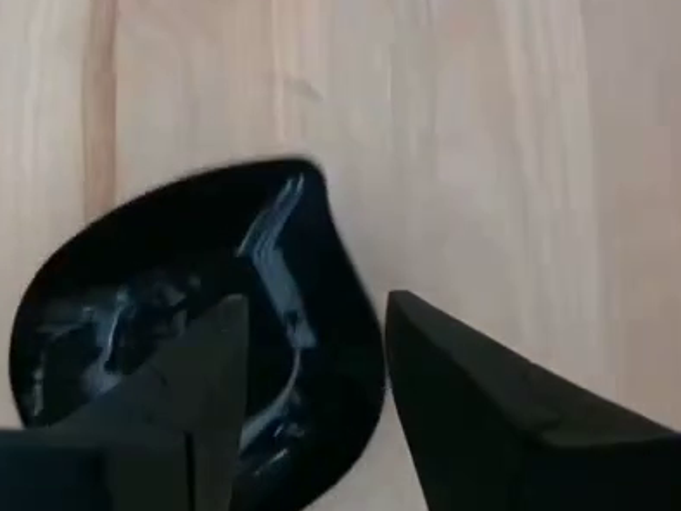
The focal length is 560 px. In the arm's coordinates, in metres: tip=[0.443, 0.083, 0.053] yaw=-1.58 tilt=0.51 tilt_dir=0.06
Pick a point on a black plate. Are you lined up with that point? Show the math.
Black plate: at (227, 233)
Going straight down, the gripper lands at: (306, 311)
Error right in the picture ≈ -0.020 m
Error up in the picture ≈ 0.019 m
Picture right, in the arm's axes = (cos(yaw), sin(yaw)) = (cos(-1.58), sin(-1.58)) = (-0.009, -1.000)
Picture up, in the arm's axes = (-sin(yaw), cos(yaw)) = (1.000, -0.009)
Move = error right × picture right + error up × picture up = -0.020 × (-0.009, -1.000) + 0.019 × (1.000, -0.009) = (0.019, 0.020) m
Target = tip + move = (0.443, 0.083) + (0.019, 0.020) = (0.462, 0.103) m
Length of the move = √(0.019² + 0.020²) = 0.028 m
Lined up (within 0.02 m)? 0.028 ≥ 0.02, so no
